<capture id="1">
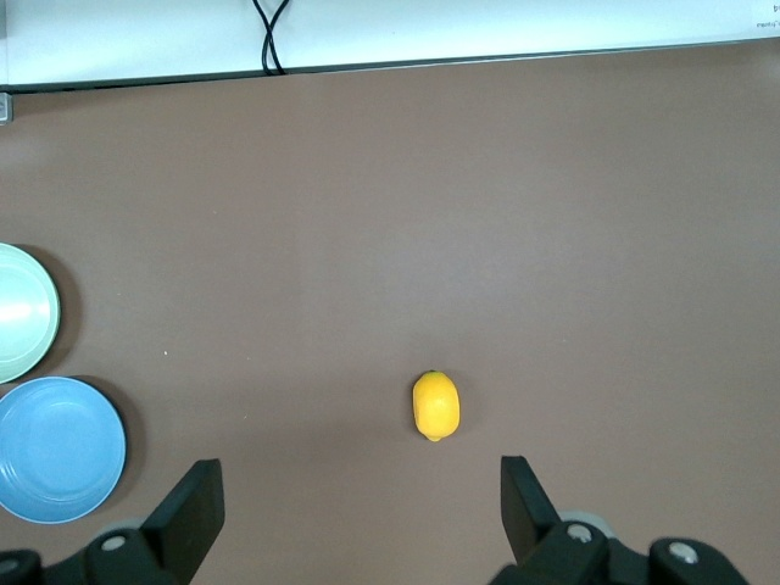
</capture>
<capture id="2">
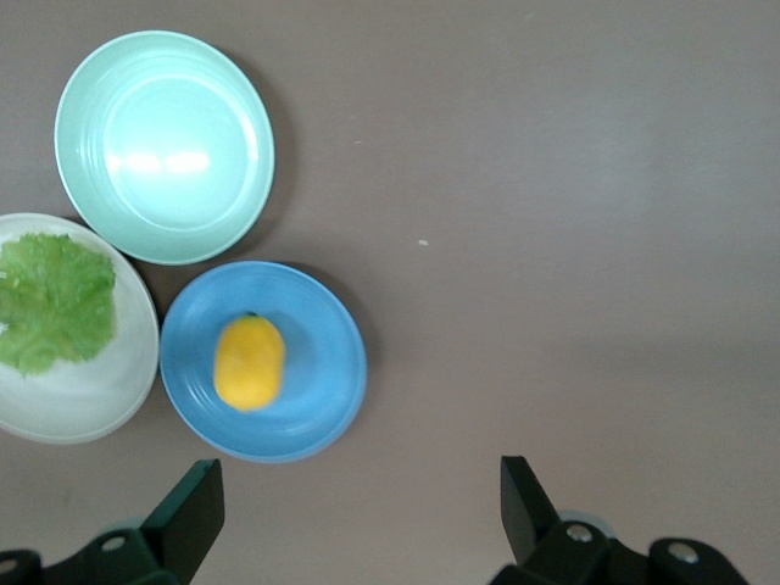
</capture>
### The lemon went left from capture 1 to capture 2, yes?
yes

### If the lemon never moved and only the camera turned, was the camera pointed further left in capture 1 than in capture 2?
yes

